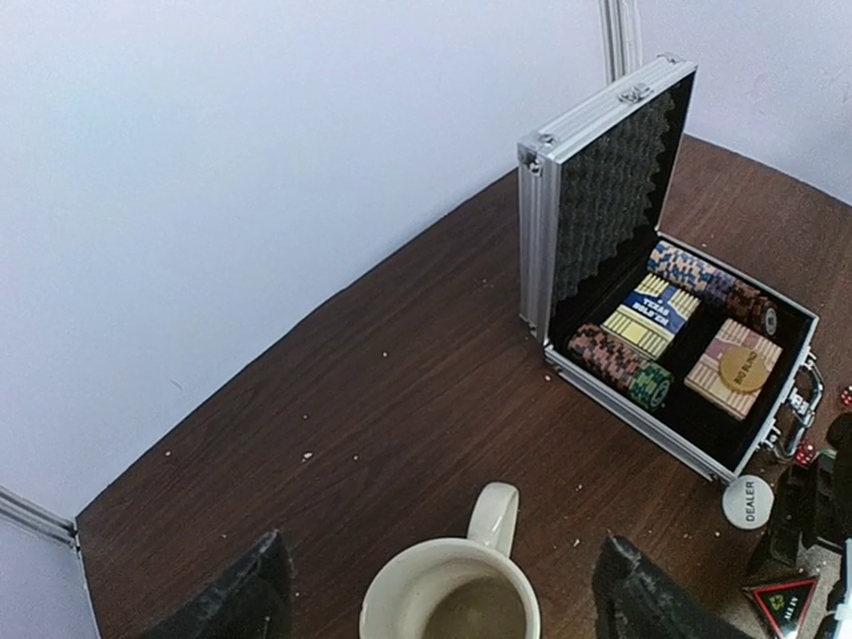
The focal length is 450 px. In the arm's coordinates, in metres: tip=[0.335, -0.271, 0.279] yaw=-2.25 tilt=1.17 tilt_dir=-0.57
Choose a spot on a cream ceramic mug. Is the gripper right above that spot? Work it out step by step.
Cream ceramic mug: at (447, 589)
Going straight down, the gripper lands at: (530, 629)
Error right in the image: about -0.054 m
Error up in the image: about 0.031 m
Image right, in the arm's axes = (cos(yaw), sin(yaw)) = (cos(-2.25), sin(-2.25)) = (-0.628, -0.778)
Image up, in the arm's axes = (-sin(yaw), cos(yaw)) = (0.778, -0.628)
Move = error right * image right + error up * image up = -0.054 * (-0.628, -0.778) + 0.031 * (0.778, -0.628) = (0.058, 0.023) m
Goal = tip + move = (0.335, -0.271) + (0.058, 0.023) = (0.393, -0.248) m
Distance to move = sqrt(0.058^2 + 0.023^2) = 0.062 m
Lined up (within 0.02 m)? 0.062 >= 0.02, so no
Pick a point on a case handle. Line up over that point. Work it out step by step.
Case handle: at (803, 406)
Going straight down, the gripper lands at: (530, 629)
Error right in the image: about 0.266 m
Error up in the image: about 0.132 m
Image right, in the arm's axes = (cos(yaw), sin(yaw)) = (cos(-2.25), sin(-2.25)) = (-0.628, -0.778)
Image up, in the arm's axes = (-sin(yaw), cos(yaw)) = (0.778, -0.628)
Move = error right * image right + error up * image up = 0.266 * (-0.628, -0.778) + 0.132 * (0.778, -0.628) = (-0.064, -0.290) m
Goal = tip + move = (0.335, -0.271) + (-0.064, -0.290) = (0.271, -0.561) m
Distance to move = sqrt((-0.064)^2 + (-0.290)^2) = 0.297 m
Lined up to begin with (within 0.02 m)? 0.297 >= 0.02, so no
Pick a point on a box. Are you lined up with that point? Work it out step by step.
Box: at (595, 167)
Going straight down, the gripper lands at: (530, 629)
Error right in the image: about 0.098 m
Error up in the image: about 0.269 m
Image right, in the arm's axes = (cos(yaw), sin(yaw)) = (cos(-2.25), sin(-2.25)) = (-0.628, -0.778)
Image up, in the arm's axes = (-sin(yaw), cos(yaw)) = (0.778, -0.628)
Move = error right * image right + error up * image up = 0.098 * (-0.628, -0.778) + 0.269 * (0.778, -0.628) = (0.148, -0.245) m
Goal = tip + move = (0.335, -0.271) + (0.148, -0.245) = (0.483, -0.516) m
Distance to move = sqrt(0.148^2 + (-0.245)^2) = 0.286 m
Lined up (within 0.02 m)? 0.286 >= 0.02, so no
